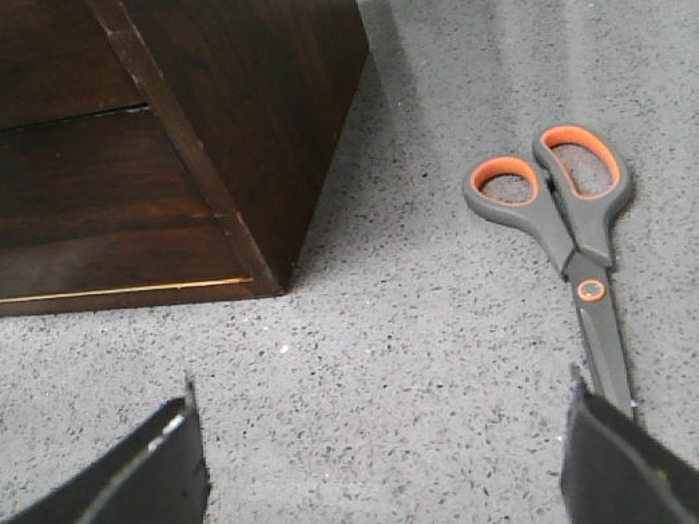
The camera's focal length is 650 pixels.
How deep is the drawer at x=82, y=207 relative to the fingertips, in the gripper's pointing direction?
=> roughly 19.9 cm
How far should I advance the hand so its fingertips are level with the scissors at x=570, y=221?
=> roughly 19.2 cm
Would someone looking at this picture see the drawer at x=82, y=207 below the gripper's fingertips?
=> no
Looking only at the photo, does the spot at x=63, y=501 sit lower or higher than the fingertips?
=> lower
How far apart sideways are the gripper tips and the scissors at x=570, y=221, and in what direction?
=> right 8.8 cm
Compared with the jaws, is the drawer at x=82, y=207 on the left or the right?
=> left
